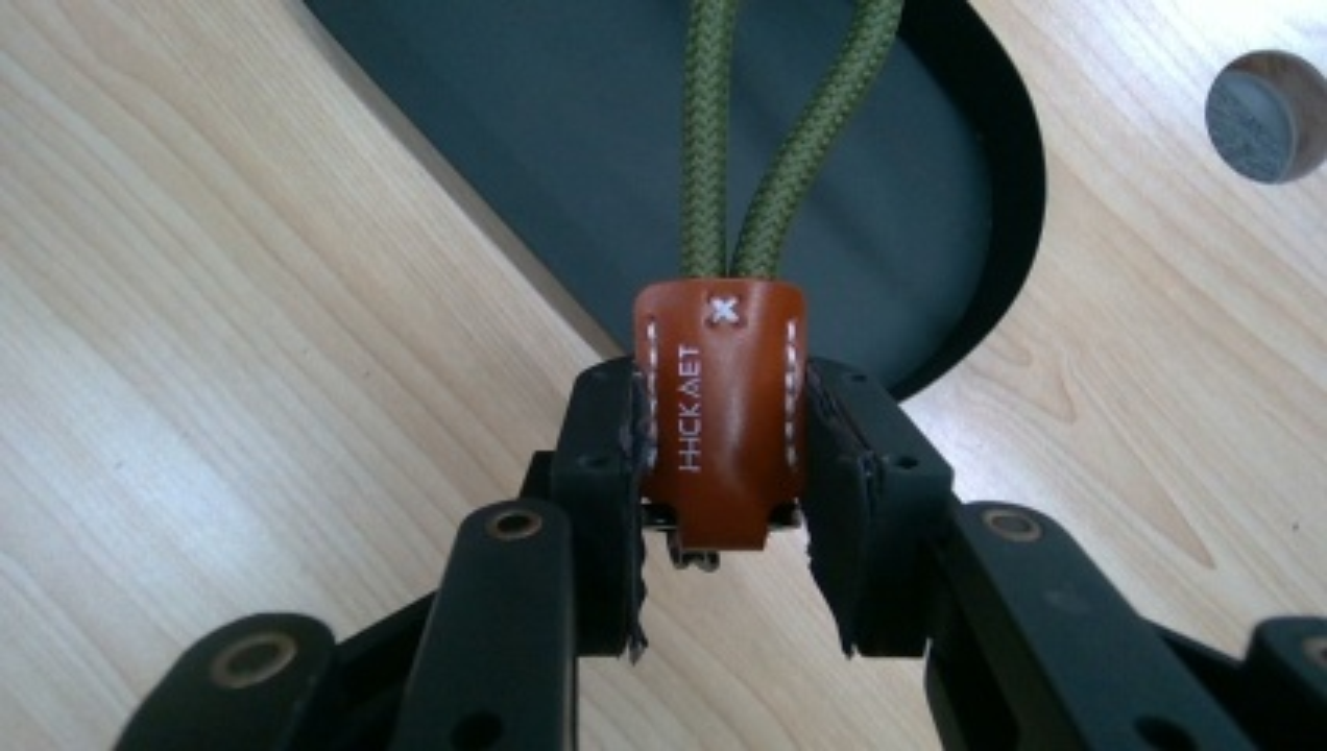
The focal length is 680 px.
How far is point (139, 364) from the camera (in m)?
0.227
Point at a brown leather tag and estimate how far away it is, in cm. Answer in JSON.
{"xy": [721, 326], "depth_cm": 9.3}
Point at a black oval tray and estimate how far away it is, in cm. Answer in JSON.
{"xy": [533, 82], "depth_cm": 23.5}
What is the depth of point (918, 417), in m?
0.235
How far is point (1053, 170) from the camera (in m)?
0.241
